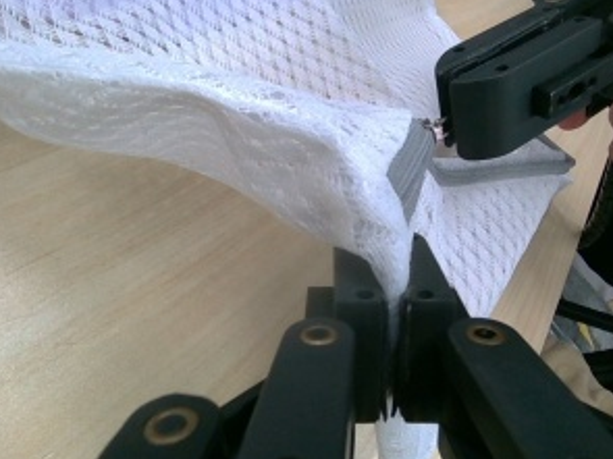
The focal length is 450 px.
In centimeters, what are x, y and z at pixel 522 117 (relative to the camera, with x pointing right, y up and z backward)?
(5.3, 2.7, -10.7)

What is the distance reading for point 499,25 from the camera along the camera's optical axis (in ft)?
0.387

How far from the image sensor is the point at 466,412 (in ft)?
0.218

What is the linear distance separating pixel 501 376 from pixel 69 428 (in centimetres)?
10.3

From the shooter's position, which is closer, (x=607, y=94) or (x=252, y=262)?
(x=607, y=94)

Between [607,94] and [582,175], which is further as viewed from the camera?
[582,175]

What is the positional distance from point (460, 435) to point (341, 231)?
1.68 inches

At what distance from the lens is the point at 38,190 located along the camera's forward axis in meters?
0.129

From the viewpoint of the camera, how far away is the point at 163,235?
0.142 metres

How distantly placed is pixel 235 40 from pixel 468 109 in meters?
0.103

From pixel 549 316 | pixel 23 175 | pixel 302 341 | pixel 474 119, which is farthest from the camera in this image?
pixel 549 316

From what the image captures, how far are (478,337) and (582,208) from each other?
0.307m

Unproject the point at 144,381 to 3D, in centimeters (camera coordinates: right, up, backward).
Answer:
(-4.4, -4.1, -12.4)

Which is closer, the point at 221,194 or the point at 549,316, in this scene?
the point at 221,194

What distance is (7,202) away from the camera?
0.405ft

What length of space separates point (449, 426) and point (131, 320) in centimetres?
9.2

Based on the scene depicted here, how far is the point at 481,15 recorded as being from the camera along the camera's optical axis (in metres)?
0.346

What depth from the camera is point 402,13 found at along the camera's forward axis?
0.257m

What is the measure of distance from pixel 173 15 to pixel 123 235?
0.263 ft

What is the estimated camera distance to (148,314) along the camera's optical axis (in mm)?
131

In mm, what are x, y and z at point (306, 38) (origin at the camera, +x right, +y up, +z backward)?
(0, 80, -190)

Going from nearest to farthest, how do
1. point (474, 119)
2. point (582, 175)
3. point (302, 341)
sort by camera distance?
1. point (302, 341)
2. point (474, 119)
3. point (582, 175)

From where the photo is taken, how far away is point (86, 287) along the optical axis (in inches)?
4.94
